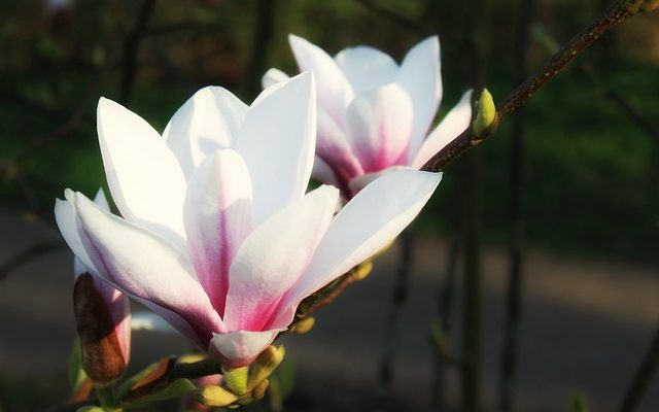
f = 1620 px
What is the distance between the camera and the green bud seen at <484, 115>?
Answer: 51.5 centimeters
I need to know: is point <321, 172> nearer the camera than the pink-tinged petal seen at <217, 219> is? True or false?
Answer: false
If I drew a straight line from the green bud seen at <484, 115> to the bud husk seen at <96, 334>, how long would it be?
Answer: 15.4 centimeters
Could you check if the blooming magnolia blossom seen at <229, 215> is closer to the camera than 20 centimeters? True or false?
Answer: false
